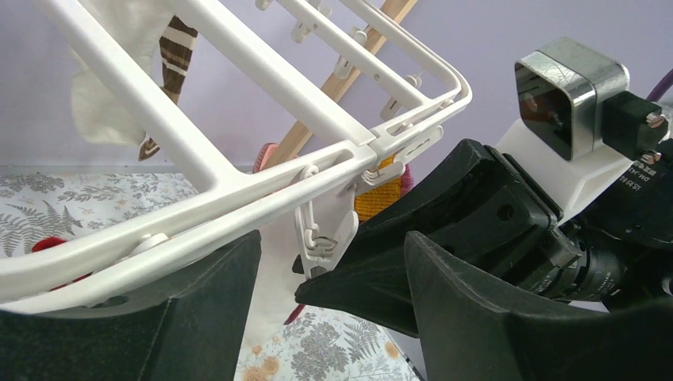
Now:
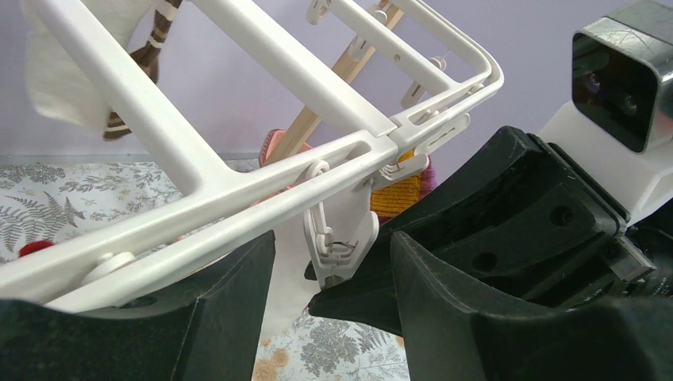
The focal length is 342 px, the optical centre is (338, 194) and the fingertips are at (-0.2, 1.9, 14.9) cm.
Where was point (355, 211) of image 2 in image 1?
[339, 212]
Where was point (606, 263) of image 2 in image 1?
[544, 253]
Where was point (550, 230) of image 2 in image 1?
[496, 225]
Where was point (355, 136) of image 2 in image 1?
[340, 145]
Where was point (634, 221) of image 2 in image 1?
[567, 217]
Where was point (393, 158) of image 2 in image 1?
[372, 164]
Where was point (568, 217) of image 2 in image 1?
[511, 214]
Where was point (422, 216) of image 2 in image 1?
[395, 216]
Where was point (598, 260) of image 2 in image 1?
[537, 250]
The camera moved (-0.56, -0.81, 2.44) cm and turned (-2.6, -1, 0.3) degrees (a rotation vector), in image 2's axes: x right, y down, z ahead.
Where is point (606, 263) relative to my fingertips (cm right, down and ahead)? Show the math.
Match in image 1: (544, 253)
Lens distortion: small
With the camera's turn undone = (544, 253) rotated by (2.6, 1, -0.3) degrees = (551, 237)
Parallax in x = 551 - 606 = -55 px
Pixels from centre = 551 - 338 = 213 px
Depth = (focal length * move right - pixels from centre * move ahead) / parallax = (342 * (-0.56) - 213 * 2.44) / (-55) = (-191.52 - 519.72) / (-55) = -711.24 / (-55) = 12.9 cm
Right of the camera: about 10.3 cm
Down from the camera: about 2.7 cm
Offset = (right, down, depth) - fingertips = (10.3, 2.7, 12.9) - (-0.2, 1.9, 14.9) = (10.5, 0.8, -2.0) cm
Between the fingers? no
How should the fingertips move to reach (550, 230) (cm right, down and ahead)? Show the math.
Match in image 1: (496, 225)
Lens distortion: small
With the camera's turn undone = (496, 225) rotated by (2.6, 1, -0.3) degrees = (503, 209)
Parallax in x = 503 - 550 = -47 px
Pixels from centre = 503 - 338 = 165 px
Depth = (focal length * move right - pixels from centre * move ahead) / parallax = (342 * (-0.56) - 165 * 2.44) / (-47) = (-191.52 - 402.6) / (-47) = -594.12 / (-47) = 12.6 cm
Right of the camera = (x - centre x) * depth / focal length = (550 - 338) * 12.6 / 342 = 7.8 cm
Down from the camera = (y - centre y) * depth / focal length = (230 - 194) * 12.6 / 342 = 1.3 cm
Offset = (right, down, depth) - fingertips = (7.8, 1.3, 12.6) - (-0.2, 1.9, 14.9) = (8.0, -0.6, -2.3) cm
Between the fingers? no
